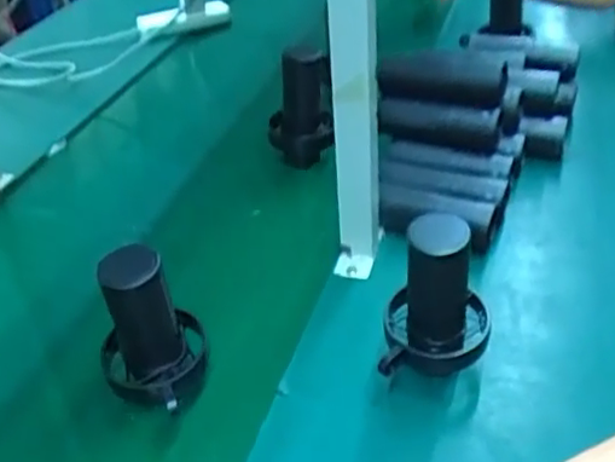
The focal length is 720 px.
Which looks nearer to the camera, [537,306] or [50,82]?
[537,306]

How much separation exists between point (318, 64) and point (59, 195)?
431 mm

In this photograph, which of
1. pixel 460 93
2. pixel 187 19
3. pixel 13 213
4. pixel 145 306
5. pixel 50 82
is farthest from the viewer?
pixel 187 19

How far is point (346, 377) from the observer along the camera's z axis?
0.711 m

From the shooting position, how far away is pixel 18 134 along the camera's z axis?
148.6cm

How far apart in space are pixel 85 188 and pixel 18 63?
520mm

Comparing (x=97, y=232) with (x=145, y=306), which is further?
(x=97, y=232)

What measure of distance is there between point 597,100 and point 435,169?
0.398 m

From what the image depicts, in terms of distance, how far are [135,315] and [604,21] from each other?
1.174 meters

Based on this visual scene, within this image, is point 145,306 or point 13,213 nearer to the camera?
point 145,306

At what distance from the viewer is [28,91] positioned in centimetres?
140.1

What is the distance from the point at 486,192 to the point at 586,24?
0.710 metres

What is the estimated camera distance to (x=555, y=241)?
0.863 m

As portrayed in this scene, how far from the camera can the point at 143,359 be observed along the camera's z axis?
67.3cm

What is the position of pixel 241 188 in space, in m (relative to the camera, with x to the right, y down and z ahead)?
(-0.098, -0.064, 1.069)

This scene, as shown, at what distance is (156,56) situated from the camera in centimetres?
155.1

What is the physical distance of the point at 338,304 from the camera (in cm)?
81.3

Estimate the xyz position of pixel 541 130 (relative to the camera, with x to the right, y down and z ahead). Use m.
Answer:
(0.329, -0.142, 1.000)

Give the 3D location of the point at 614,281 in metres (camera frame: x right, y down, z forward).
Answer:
(0.352, 0.058, 0.819)

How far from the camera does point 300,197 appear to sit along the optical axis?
1.117 meters

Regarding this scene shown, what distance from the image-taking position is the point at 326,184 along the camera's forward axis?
1108 millimetres

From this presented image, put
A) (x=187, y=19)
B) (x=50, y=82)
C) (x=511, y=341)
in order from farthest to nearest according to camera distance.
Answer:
(x=187, y=19), (x=50, y=82), (x=511, y=341)

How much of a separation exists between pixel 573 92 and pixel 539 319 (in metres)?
0.479
